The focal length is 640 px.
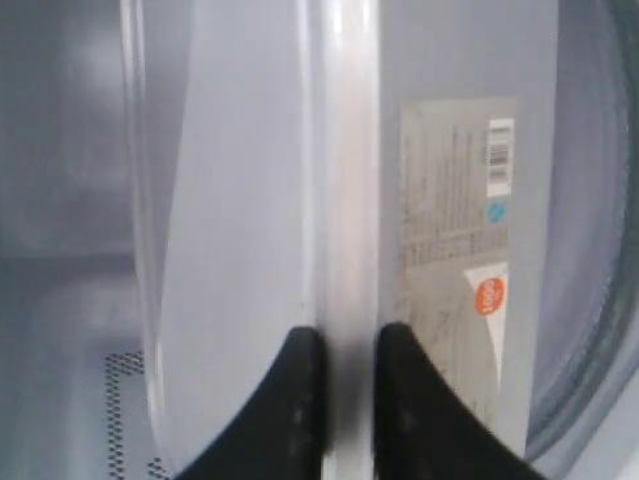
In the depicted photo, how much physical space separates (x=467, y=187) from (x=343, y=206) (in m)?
0.04

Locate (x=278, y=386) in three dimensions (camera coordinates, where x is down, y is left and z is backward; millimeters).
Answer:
(21, 6, -94)

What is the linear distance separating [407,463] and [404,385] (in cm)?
1.6

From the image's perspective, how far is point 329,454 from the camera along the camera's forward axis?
0.366 ft

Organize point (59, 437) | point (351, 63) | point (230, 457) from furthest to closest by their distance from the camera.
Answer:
point (59, 437)
point (351, 63)
point (230, 457)

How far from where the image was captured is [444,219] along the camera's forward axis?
0.12 metres

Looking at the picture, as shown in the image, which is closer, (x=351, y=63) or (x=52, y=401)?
(x=351, y=63)

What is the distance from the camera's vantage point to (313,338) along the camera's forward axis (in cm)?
10.9

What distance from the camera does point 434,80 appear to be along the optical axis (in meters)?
0.12

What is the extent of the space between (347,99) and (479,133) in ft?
0.13

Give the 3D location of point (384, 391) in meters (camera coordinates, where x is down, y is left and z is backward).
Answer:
(0.023, -0.010, -0.099)

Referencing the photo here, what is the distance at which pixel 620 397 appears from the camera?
0.559ft

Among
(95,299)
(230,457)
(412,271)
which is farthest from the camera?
(95,299)

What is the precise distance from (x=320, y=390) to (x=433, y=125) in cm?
5.2

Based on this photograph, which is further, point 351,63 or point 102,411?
point 102,411

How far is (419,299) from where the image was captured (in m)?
0.12

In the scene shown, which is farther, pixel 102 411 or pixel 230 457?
pixel 102 411

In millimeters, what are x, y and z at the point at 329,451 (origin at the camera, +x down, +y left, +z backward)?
(36, -2, -111)

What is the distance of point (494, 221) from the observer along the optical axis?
13.7 centimetres

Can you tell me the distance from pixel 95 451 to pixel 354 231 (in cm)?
24.7

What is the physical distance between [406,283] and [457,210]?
1.9 centimetres

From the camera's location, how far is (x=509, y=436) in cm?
16.2

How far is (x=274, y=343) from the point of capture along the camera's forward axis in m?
0.16
